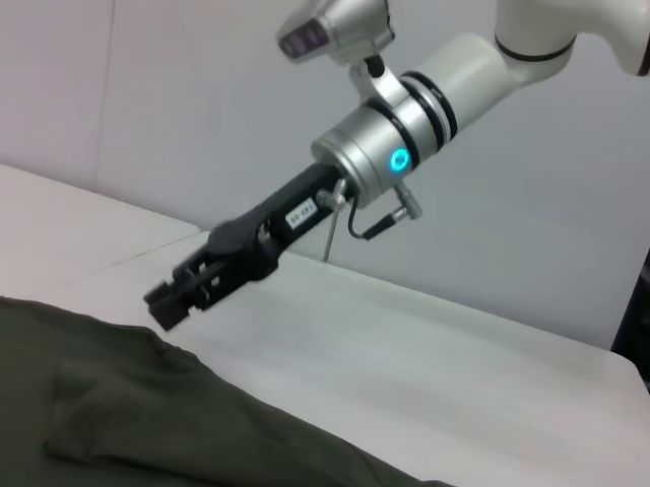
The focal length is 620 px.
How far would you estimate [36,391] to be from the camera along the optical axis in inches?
16.86

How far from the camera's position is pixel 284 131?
85.8 cm

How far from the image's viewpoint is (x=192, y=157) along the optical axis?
0.906 metres

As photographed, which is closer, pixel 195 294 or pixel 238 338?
pixel 195 294

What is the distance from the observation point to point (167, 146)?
2.996 feet

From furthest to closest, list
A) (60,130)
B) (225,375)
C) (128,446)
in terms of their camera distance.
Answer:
(60,130) > (225,375) > (128,446)

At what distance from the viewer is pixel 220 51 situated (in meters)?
0.858

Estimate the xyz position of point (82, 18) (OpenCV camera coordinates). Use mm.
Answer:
(-340, -332, 903)

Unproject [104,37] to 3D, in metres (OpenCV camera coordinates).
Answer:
(-0.309, -0.305, 0.901)

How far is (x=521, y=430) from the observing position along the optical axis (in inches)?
21.13

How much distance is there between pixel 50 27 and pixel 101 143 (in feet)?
0.592

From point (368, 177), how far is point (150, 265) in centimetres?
35.7

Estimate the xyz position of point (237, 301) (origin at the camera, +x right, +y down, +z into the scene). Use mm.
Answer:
(-88, 59, 671)

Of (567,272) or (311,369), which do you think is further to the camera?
(567,272)

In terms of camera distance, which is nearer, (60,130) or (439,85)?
(439,85)

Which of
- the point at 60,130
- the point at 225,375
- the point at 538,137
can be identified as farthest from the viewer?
the point at 60,130

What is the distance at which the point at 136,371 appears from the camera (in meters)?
0.474

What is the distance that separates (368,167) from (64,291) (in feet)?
1.094

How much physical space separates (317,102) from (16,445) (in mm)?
588

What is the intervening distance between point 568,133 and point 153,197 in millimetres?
585

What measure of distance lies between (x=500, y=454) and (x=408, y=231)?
39.6 centimetres

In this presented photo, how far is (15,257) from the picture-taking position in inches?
25.80

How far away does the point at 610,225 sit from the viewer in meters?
0.777
